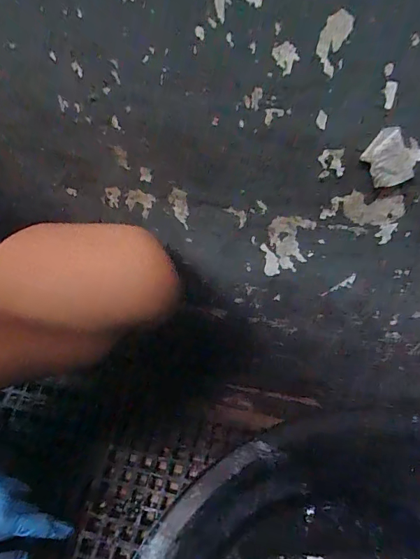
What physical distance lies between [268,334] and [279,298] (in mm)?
87

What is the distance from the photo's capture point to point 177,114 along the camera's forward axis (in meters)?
0.31

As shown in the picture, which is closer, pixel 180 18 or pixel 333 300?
pixel 180 18

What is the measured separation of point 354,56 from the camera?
0.26m

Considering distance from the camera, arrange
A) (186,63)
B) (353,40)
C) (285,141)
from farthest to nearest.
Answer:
(285,141) > (186,63) > (353,40)

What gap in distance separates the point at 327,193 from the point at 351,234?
54 mm

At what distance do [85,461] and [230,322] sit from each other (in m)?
0.34

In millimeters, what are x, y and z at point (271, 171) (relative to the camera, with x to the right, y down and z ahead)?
(49, -85, 336)

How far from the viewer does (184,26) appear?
265 millimetres

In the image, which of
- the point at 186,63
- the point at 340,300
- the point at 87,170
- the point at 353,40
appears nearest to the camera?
the point at 353,40

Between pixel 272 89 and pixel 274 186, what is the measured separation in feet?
0.26

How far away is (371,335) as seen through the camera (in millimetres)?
501

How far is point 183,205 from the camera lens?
1.268 feet

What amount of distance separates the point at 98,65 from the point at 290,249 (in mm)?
227

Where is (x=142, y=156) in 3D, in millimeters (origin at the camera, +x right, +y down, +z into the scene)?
(-58, -102, 347)

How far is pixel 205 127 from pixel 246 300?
0.745 ft

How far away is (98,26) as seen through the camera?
27.4cm

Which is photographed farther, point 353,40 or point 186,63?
point 186,63

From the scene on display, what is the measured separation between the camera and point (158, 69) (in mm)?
292

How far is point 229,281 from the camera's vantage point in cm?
46.3

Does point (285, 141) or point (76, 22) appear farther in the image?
point (285, 141)

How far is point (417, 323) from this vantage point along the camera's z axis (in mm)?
466

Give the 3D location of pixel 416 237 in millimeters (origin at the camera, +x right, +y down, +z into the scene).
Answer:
(179, -35, 366)
